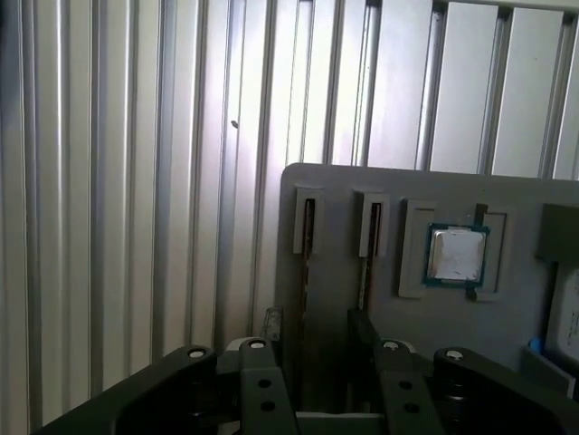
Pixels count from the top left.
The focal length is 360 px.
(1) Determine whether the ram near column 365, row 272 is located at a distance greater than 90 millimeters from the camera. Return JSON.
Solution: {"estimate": true}
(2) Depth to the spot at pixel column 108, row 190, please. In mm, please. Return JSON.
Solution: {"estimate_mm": 219}
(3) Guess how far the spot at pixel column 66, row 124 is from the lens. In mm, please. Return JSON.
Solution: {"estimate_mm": 213}
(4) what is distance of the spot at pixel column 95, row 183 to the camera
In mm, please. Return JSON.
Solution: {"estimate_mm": 218}
